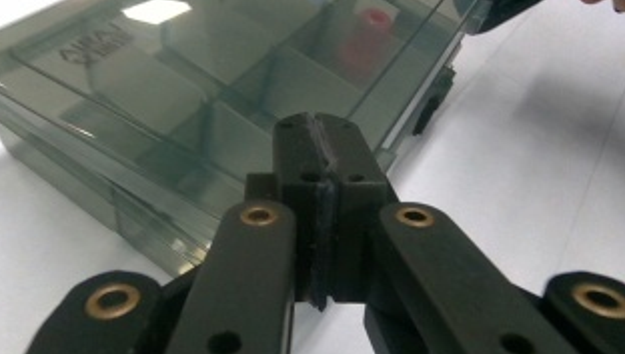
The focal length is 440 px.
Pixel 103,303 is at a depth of 0.062 metres.
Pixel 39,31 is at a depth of 0.163 metres.
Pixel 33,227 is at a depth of 0.151 metres.
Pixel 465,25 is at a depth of 0.232 metres.
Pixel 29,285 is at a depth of 0.140 metres.
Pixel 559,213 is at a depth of 0.243 metres.
